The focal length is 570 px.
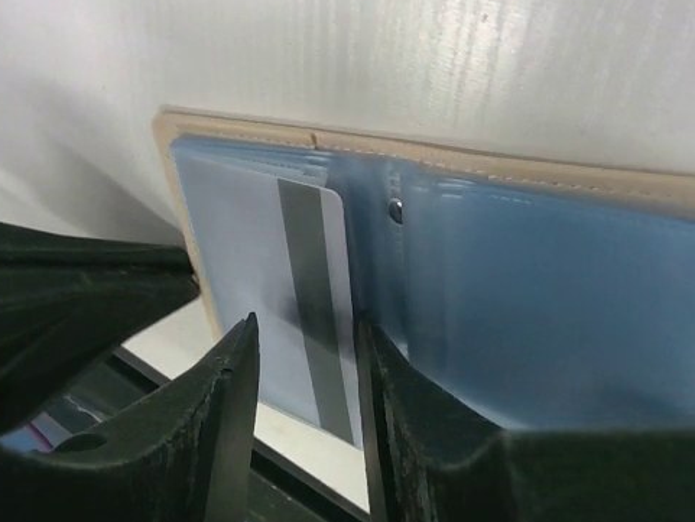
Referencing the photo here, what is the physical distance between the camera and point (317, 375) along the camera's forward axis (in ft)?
0.55

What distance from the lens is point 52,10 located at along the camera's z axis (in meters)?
0.17

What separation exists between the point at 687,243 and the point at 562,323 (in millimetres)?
29

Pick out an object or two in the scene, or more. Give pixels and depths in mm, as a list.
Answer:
- striped credit card [233, 247]: 159 mm

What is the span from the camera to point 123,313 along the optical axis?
0.583ft

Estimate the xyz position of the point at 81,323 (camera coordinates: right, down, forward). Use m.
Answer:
(-0.082, 0.019, 0.172)

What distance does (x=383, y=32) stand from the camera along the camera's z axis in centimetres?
11.2

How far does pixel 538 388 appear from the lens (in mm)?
131

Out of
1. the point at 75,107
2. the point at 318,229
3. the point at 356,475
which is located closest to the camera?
the point at 318,229

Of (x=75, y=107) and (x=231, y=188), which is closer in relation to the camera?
(x=231, y=188)

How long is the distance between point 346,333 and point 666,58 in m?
0.09

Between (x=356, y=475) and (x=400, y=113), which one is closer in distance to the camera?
(x=400, y=113)

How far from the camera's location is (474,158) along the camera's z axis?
0.12 meters

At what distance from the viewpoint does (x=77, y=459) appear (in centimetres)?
6.2

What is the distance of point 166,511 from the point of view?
0.217 feet

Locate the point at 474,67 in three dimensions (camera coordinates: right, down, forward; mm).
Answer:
(23, -36, 105)

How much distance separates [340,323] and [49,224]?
0.16m

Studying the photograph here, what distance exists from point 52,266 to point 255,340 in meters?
0.07
